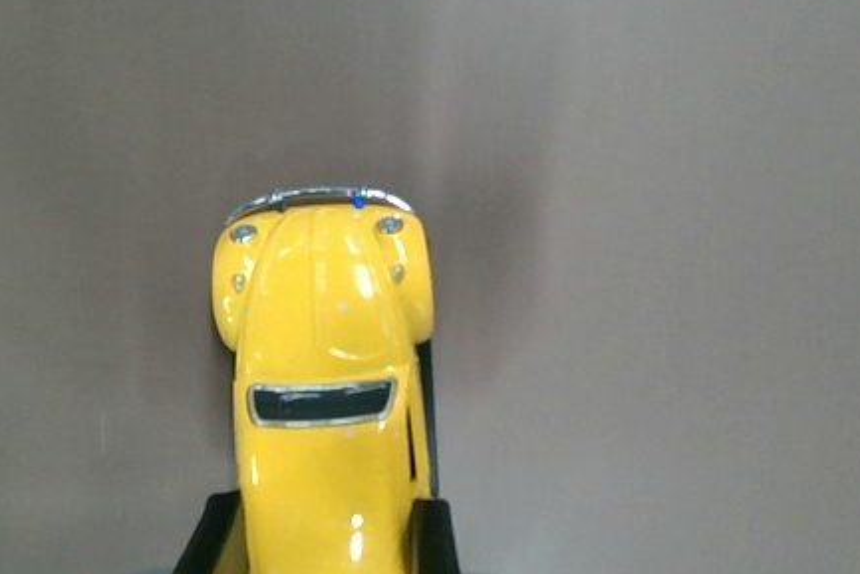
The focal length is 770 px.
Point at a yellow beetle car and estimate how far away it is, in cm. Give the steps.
Pixel: (324, 416)
Edge pixels: (236, 429), (432, 425)
Apparent size = √((432 − 236)² + (429 − 425)²) = 196 px
Actual size ≈ 3.8 cm
Distance = focal length × actual size ÷ apparent size = 770 × 3.8 ÷ 196 = 14.9 cm
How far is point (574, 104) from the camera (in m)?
0.172
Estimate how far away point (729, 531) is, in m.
0.188
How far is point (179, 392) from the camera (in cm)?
17.9
